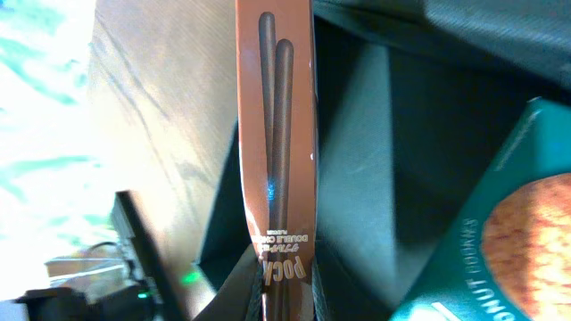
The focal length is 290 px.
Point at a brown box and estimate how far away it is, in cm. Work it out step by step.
Location: (274, 21)
Edge pixels: (240, 160), (315, 158)
Size in the image = √((315 − 240)² + (160 − 158)²) = 75 px
Actual size ≈ 2.0 cm
Distance from the camera = focal length × actual size / size in the image = 290 × 2.0 / 75 = 7.7 cm
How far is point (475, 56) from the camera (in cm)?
13.9
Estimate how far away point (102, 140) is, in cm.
62.7
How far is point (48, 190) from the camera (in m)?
1.169
